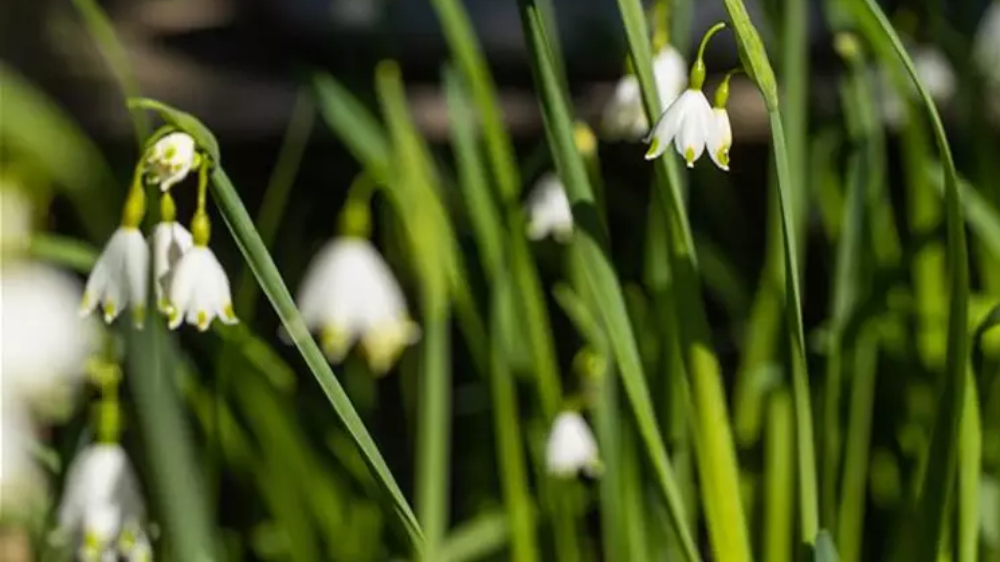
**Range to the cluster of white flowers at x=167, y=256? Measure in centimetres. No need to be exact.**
49 centimetres

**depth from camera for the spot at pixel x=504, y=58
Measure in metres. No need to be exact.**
0.93 metres

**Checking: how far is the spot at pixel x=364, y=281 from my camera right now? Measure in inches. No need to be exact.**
26 inches

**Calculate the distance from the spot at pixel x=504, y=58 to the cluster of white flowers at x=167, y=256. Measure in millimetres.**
442 millimetres

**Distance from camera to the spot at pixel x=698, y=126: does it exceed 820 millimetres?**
No

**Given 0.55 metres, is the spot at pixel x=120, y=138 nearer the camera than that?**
No

